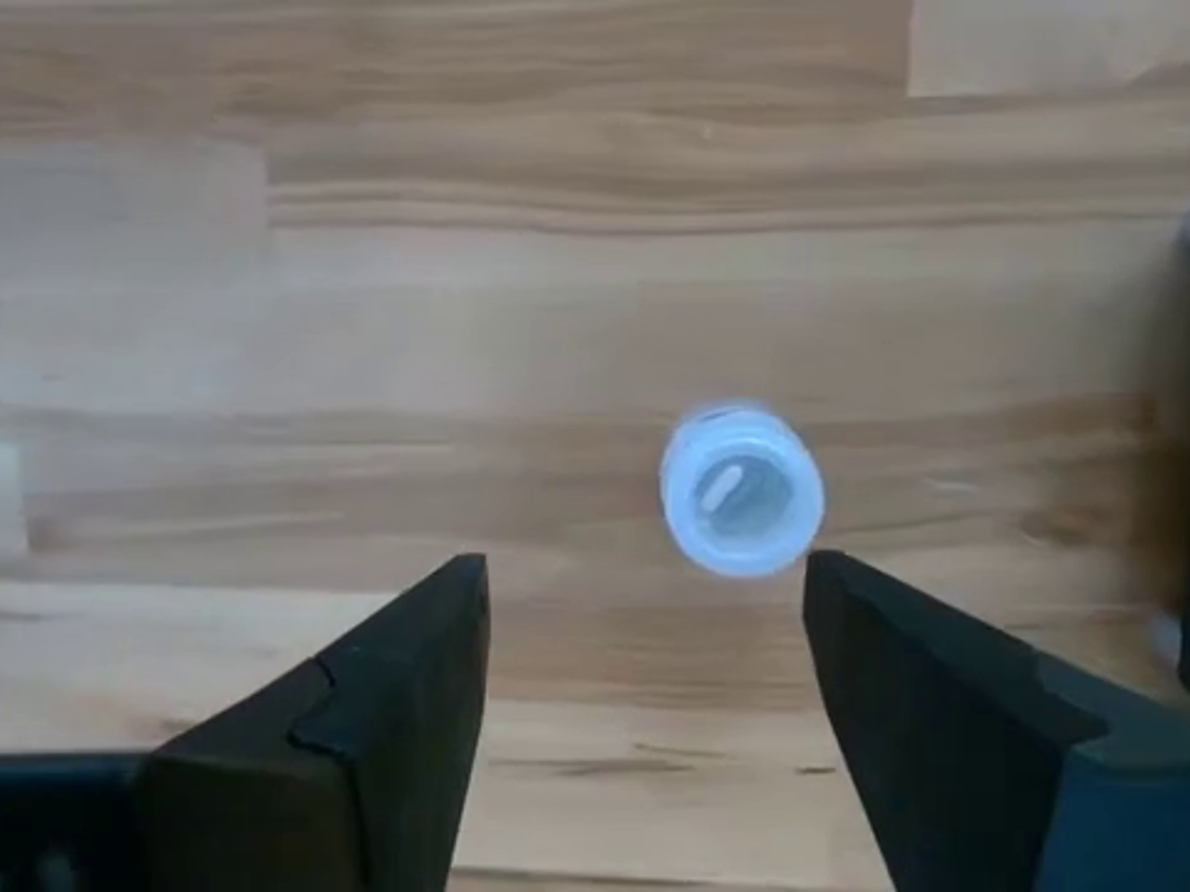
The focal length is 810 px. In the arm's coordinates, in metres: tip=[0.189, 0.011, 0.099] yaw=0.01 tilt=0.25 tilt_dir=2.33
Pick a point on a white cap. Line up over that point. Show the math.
White cap: at (742, 474)
Where the gripper would land: (681, 490)
Gap right in the picture ≈ 0.013 m
Gap up in the picture ≈ 0.004 m
Picture right, in the arm's axes = (cos(yaw), sin(yaw)) = (cos(0.01), sin(0.01)) = (1.000, 0.010)
Picture up, in the arm's axes = (-sin(yaw), cos(yaw)) = (-0.010, 1.000)
Move = gap right × picture right + gap up × picture up = 0.013 × (1.000, 0.010) + 0.004 × (-0.010, 1.000) = (0.013, 0.004) m
Target = tip + move = (0.189, 0.011) + (0.013, 0.004) = (0.202, 0.015) m
Length of the move = √(0.013² + 0.004²) = 0.014 m
Already lined up (within 0.02 m)? 0.014 < 0.02, so yes
